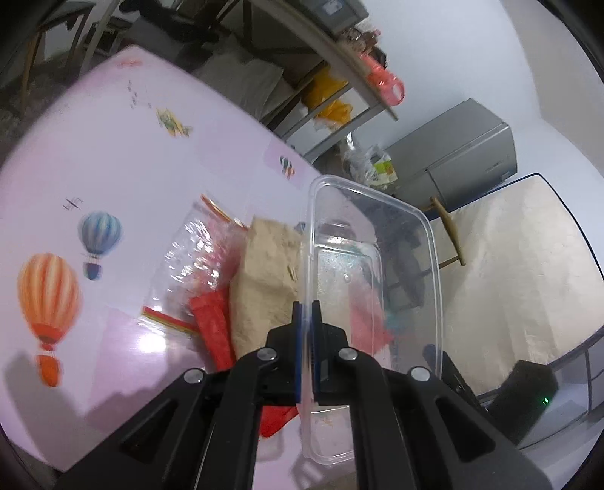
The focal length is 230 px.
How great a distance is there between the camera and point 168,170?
8.75 inches

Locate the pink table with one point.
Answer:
[113, 150]

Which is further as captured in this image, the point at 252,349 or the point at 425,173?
the point at 425,173

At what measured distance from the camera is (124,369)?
0.382ft

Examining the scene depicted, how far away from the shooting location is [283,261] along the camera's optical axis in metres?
0.228

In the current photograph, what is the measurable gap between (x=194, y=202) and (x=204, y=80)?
955mm

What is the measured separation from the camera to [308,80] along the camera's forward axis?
1.132 metres

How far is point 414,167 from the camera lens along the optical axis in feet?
5.424

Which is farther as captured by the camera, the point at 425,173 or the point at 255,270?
the point at 425,173

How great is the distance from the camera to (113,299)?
0.133m

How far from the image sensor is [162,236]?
190 millimetres

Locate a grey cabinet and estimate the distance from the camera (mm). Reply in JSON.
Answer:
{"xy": [464, 158], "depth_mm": 1365}

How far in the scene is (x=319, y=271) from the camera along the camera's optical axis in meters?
0.170

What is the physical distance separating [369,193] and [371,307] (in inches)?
3.51

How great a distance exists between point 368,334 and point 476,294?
5.282 ft

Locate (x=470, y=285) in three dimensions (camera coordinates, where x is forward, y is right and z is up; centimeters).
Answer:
(131.5, 120.3, -23.3)

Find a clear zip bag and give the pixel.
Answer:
(192, 264)

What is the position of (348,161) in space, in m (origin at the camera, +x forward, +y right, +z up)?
(1.513, 0.325, 0.639)

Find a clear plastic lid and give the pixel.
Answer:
(372,259)

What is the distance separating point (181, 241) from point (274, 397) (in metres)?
0.187

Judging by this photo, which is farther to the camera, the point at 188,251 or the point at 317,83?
the point at 317,83
